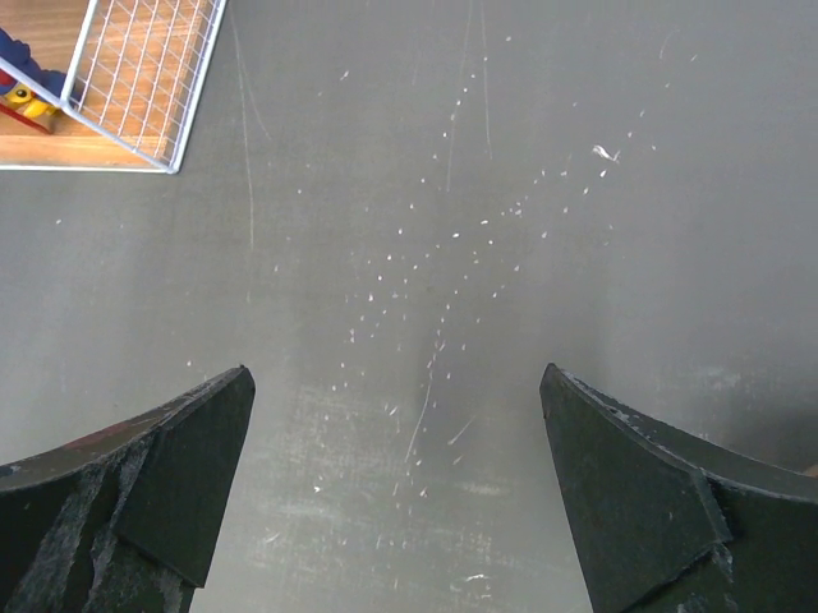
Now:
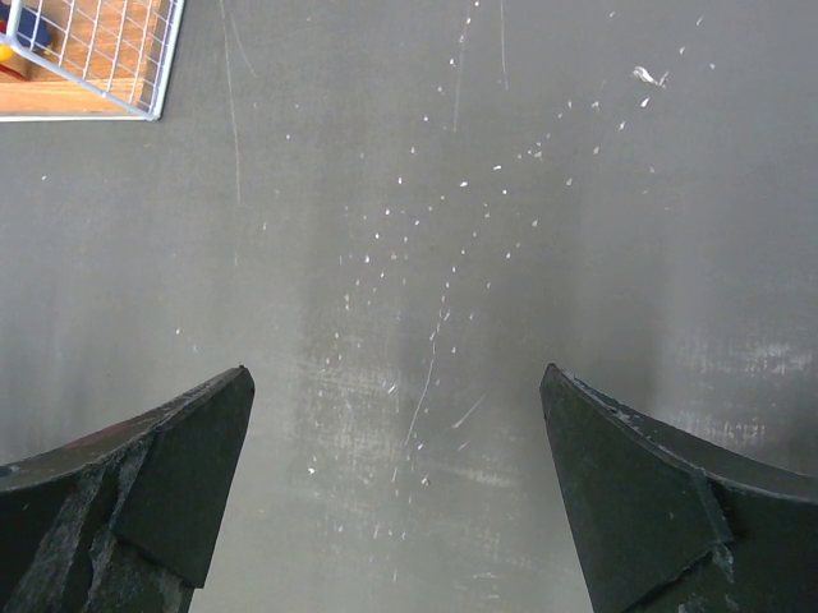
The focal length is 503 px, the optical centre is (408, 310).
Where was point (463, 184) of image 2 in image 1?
[455, 235]
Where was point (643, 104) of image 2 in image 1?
[602, 174]
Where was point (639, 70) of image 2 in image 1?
[598, 148]
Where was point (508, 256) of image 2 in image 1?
[494, 295]
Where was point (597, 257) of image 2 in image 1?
[569, 296]
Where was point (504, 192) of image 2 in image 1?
[490, 242]
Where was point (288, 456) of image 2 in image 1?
[294, 476]
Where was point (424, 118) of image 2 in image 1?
[422, 179]
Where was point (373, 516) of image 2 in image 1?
[376, 528]
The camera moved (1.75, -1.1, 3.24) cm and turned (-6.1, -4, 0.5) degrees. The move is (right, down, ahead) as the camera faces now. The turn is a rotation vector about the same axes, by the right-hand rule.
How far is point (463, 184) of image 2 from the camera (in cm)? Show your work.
Match in image 1: (455, 235)
Lens distortion: small
Without the rotation = (455, 235) rotated by (6.1, 4, -0.5) degrees = (491, 178)
Disparity in x = 491 − 463 = 28 px
Pixels from centre = 491 − 408 = 83 px
Depth = (focal length × move right − pixels from centre × move ahead) / disparity = (503 × 1.75 − 83 × 3.24) / 28 = (880.25 − 268.92) / 28 = 611.33 / 28 = 21.8 cm
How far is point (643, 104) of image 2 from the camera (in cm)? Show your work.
Match in image 1: (602, 174)
Lens distortion: small
Without the rotation = (602, 174) rotated by (6.1, 4, -0.5) degrees = (650, 107)
Disparity in x = 650 − 643 = 7 px, too small to triangulate
Depth ≈ 19.2 cm
